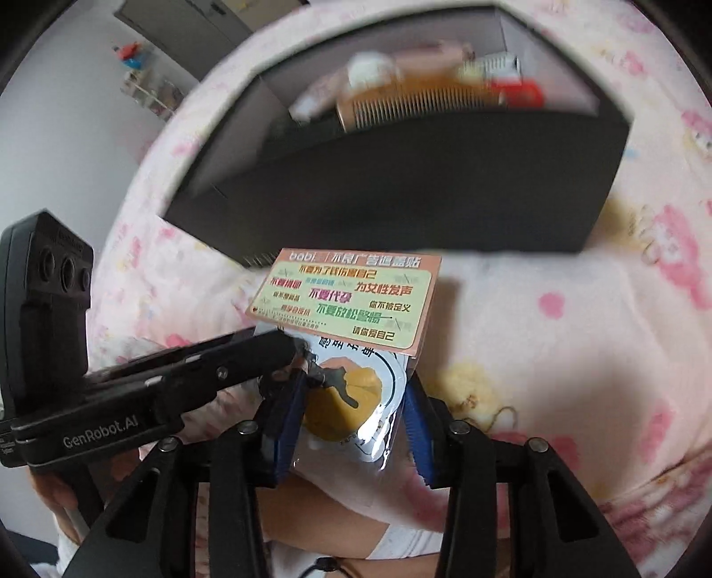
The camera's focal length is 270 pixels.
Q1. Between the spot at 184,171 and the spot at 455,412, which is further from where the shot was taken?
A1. spot at 184,171

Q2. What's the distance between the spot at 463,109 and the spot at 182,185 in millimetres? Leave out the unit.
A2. 224

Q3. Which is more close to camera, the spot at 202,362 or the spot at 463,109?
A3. spot at 463,109

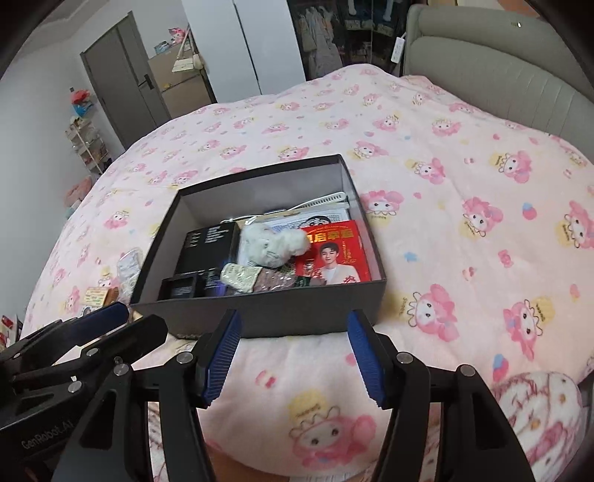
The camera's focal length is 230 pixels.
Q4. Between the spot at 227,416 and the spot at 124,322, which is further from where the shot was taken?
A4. spot at 227,416

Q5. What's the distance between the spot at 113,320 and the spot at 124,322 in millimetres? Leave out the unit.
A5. 10

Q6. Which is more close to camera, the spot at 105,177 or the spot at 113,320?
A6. spot at 113,320

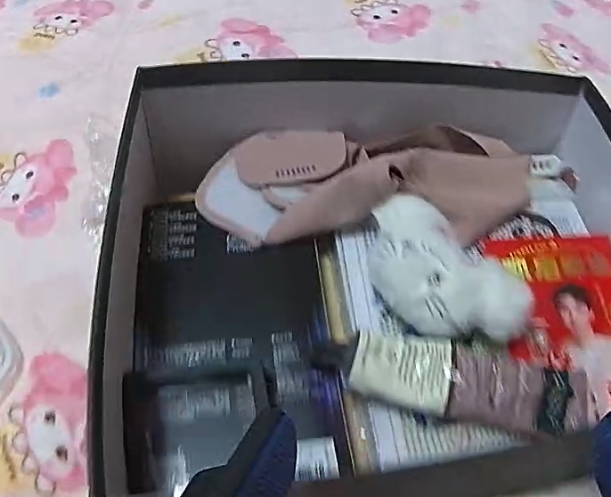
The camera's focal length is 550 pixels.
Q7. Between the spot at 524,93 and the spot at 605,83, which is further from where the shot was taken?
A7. spot at 605,83

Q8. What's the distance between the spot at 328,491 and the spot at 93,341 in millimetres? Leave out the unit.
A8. 107

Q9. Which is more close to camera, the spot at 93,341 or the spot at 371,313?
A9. spot at 93,341

